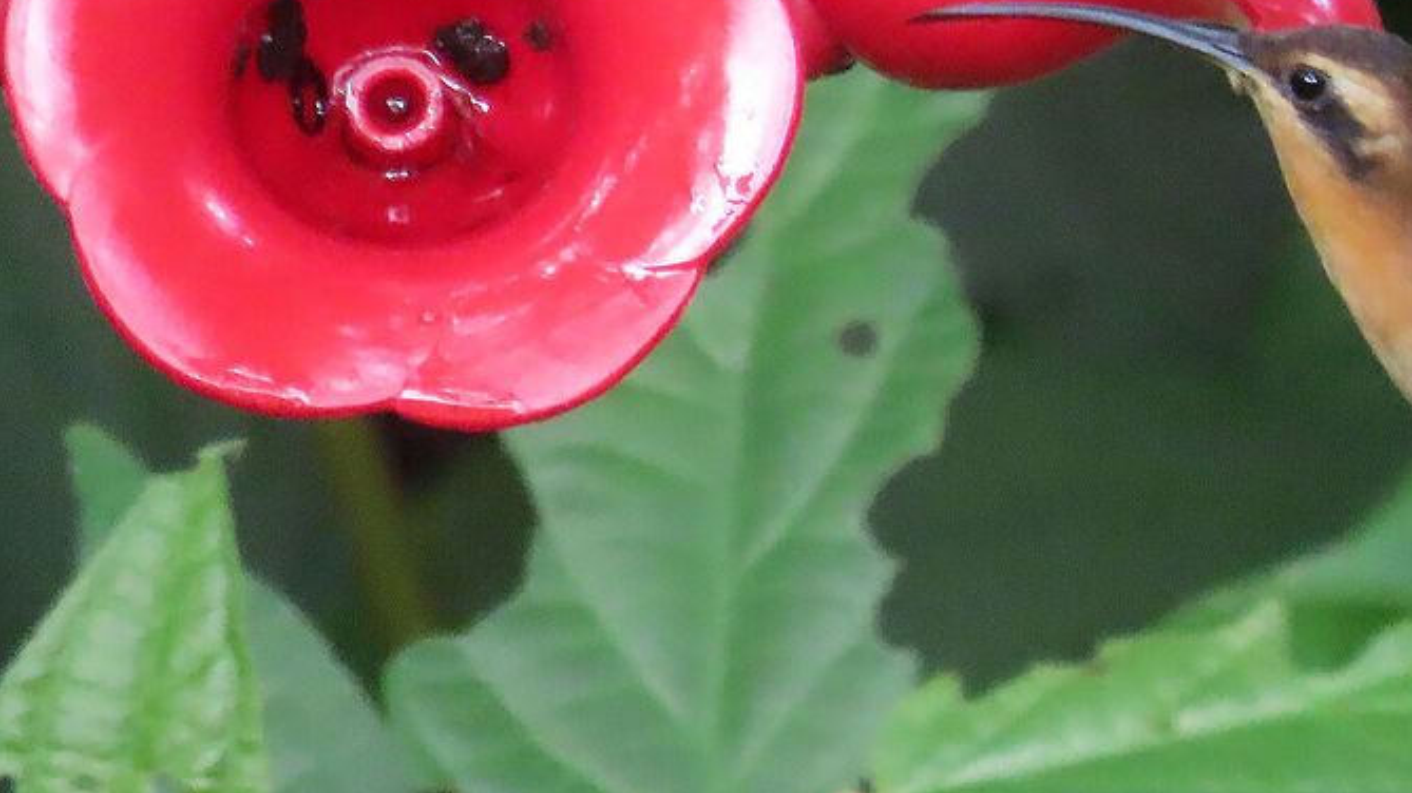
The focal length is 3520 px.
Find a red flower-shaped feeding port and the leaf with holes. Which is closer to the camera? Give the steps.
Red flower-shaped feeding port: at (402, 62), depth ≈ 23.5 cm
Leaf with holes: at (1396, 720), depth ≈ 32.3 cm
Depths: 23.5 < 32.3
Closer: red flower-shaped feeding port
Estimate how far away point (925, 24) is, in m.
0.242
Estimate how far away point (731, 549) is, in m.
0.336
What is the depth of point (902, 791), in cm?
30.8
